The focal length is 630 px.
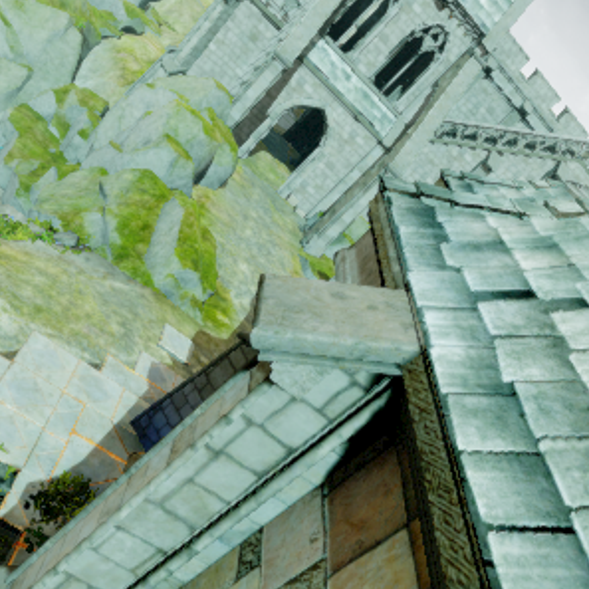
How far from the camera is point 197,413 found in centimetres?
463

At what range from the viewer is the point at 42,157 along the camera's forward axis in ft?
97.2

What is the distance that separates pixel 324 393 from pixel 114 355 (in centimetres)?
1250

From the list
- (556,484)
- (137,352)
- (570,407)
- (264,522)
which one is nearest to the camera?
(556,484)

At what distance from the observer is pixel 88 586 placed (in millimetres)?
4879

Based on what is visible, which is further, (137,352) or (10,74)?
(10,74)

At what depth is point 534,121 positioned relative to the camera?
3599 cm

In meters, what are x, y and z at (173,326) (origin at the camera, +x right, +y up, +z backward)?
(-3.41, -0.96, -18.33)

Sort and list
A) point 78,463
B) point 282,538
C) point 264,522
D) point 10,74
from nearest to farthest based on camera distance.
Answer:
point 282,538 → point 264,522 → point 78,463 → point 10,74

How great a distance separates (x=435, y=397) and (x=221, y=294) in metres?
19.4

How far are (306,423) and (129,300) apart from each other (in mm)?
14337

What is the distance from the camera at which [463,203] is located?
210 inches

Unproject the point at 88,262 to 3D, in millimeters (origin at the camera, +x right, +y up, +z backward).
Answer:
(-5584, 806, -17778)

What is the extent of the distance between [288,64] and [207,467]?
25328mm

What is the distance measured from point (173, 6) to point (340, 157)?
2311 cm

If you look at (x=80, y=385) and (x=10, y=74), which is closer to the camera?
(x=80, y=385)

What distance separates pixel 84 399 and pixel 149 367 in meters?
2.66

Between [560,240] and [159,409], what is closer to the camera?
[560,240]

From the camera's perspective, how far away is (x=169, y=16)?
47.9 meters

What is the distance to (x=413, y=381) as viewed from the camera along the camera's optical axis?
11.6ft

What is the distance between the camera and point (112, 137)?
1105 inches

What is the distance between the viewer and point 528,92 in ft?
128

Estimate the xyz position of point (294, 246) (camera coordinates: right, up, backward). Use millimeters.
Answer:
(68, 2194, -30708)
